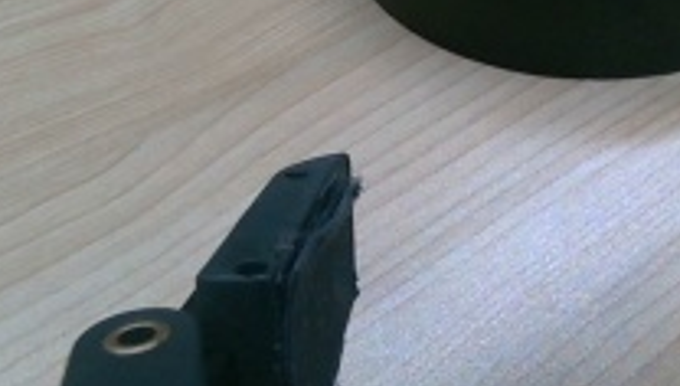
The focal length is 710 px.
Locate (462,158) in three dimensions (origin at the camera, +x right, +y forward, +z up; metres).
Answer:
(0.030, 0.168, 0.008)

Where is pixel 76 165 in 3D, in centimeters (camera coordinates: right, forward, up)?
(-6.3, 18.7, 0.7)

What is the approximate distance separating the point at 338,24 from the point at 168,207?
0.236 feet

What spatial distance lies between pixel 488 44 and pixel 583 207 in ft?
0.172

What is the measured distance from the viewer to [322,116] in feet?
0.603

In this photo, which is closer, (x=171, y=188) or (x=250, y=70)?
(x=171, y=188)

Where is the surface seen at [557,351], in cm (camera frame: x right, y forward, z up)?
(4.2, 13.4, -3.1)

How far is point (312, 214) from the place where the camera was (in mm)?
89

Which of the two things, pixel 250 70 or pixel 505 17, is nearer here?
pixel 505 17

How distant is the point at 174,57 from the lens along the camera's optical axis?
8.16 inches

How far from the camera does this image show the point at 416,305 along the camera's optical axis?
0.146m

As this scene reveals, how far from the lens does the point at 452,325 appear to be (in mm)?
142

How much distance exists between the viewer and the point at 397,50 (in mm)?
195

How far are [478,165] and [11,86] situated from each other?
0.131 metres

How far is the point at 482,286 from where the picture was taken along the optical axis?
0.479 feet

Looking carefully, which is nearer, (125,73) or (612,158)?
(612,158)

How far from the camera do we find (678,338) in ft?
0.429

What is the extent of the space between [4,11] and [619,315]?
20.0 centimetres

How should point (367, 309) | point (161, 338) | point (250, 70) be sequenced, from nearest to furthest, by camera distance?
point (161, 338) → point (367, 309) → point (250, 70)

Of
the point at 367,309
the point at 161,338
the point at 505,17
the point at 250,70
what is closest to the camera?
the point at 161,338

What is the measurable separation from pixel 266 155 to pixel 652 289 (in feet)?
0.313

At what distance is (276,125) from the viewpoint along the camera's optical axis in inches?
7.28

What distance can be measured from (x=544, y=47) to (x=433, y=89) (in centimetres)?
3.1
